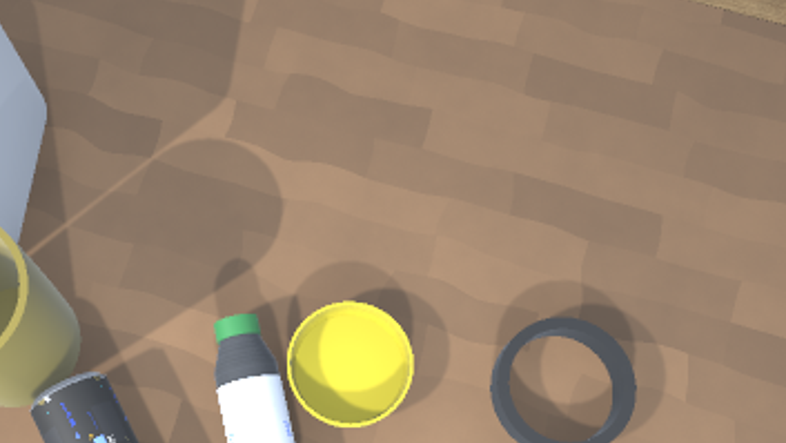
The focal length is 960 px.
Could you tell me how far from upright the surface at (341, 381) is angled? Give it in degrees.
90 degrees
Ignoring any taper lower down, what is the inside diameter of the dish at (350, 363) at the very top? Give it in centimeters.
8.0 centimetres
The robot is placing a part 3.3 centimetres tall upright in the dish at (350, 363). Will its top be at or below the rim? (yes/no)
no
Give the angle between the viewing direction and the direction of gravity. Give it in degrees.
20 degrees
